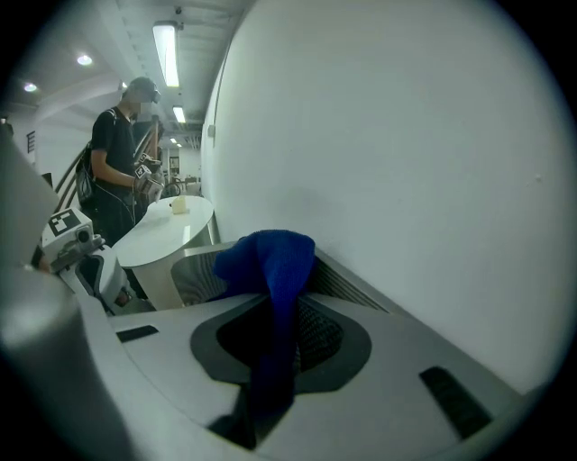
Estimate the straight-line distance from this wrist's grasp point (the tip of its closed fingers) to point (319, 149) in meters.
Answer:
0.140

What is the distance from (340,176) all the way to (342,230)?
49mm

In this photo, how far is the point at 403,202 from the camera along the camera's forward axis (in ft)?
0.241

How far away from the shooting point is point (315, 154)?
0.131 metres

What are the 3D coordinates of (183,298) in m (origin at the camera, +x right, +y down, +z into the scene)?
(-0.101, 0.070, 0.104)

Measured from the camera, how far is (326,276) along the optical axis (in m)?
0.117

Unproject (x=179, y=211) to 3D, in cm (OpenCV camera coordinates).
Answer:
(-78.3, -11.5, 83.9)

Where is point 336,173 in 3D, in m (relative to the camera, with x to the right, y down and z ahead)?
(0.045, -0.049, 0.115)

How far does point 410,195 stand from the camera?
6.9cm

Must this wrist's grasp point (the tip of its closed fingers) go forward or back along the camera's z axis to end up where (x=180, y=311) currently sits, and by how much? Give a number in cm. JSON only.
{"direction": "back", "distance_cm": 5.3}

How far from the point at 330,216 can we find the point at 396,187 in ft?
0.208

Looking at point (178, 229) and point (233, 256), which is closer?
point (233, 256)

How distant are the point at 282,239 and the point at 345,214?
5.9 cm

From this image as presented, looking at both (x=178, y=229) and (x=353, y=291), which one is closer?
(x=353, y=291)

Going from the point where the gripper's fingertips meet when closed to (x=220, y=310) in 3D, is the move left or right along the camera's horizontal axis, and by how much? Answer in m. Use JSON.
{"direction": "left", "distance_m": 0.031}

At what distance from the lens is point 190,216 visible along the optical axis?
836 mm

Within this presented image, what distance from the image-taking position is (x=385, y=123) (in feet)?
0.232

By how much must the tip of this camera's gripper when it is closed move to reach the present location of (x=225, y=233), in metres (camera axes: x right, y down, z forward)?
(-0.312, -0.017, 0.566)

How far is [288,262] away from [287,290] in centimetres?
2.1

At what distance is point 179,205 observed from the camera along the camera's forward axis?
83.5 centimetres

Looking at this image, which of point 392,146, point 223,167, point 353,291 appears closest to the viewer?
point 392,146

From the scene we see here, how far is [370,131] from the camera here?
82mm

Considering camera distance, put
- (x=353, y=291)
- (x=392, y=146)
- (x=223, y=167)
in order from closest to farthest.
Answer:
(x=392, y=146), (x=353, y=291), (x=223, y=167)

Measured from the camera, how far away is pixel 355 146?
9.5 cm

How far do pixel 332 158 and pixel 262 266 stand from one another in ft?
0.374

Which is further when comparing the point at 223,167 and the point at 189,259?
the point at 223,167

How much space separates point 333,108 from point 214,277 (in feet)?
0.646
